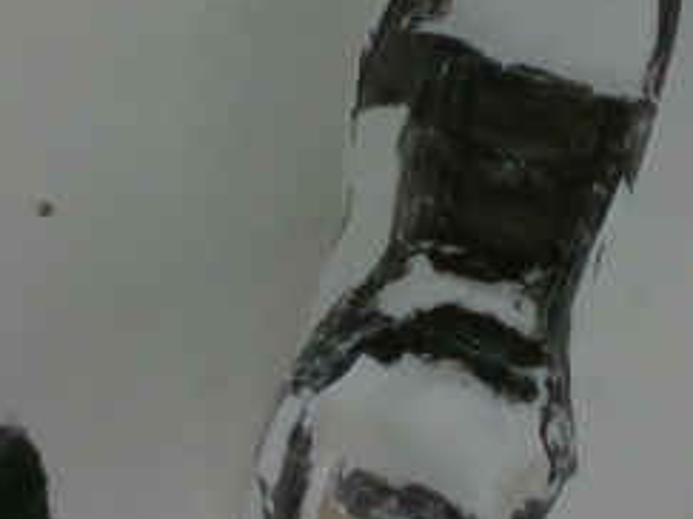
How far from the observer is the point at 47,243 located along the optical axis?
0.855 feet

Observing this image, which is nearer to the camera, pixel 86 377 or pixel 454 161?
pixel 454 161

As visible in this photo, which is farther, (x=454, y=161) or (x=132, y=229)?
(x=132, y=229)

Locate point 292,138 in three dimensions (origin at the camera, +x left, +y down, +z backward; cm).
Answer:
(1.1, -2.4, -25.8)

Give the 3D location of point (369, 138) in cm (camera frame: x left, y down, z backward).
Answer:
(-0.4, -2.1, -22.7)

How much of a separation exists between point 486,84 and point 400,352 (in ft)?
0.16

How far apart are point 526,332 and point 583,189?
2.8 cm

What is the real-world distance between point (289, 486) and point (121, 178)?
0.268 feet

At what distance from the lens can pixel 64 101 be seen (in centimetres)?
25.4

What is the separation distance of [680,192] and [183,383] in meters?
0.11

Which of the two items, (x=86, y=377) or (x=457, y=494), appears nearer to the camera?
(x=457, y=494)

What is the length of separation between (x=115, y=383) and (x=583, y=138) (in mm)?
109

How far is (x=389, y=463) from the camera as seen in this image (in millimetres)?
198

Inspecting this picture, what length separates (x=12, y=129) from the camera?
0.26 metres

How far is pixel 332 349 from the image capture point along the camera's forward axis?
0.21 m

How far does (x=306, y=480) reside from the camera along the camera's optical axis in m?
0.20

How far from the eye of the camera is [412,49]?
0.22 metres

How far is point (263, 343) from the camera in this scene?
0.26 meters

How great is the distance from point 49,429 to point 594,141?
12.5cm

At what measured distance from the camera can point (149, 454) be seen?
26.7cm

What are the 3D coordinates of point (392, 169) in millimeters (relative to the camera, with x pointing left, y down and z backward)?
(-8, -15, -221)
